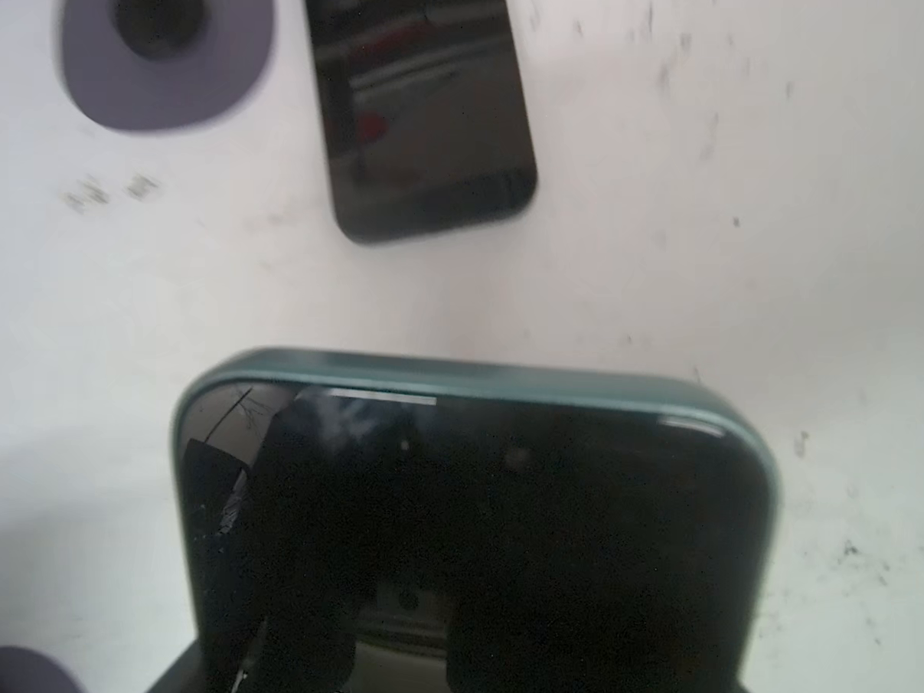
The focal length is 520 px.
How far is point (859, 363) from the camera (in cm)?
17.2
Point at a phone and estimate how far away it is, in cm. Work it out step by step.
Position in the image: (427, 132)
Opposite edges: (315, 66), (513, 38)
Apparent size = sqrt((513 - 315)^2 + (66 - 38)^2) = 200 px
Actual size: about 7.1 cm
Distance from the camera = focal length * actual size / apparent size = 520 * 7.1 / 200 = 18.5 cm
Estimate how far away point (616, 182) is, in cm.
18.2
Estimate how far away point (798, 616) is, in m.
0.163
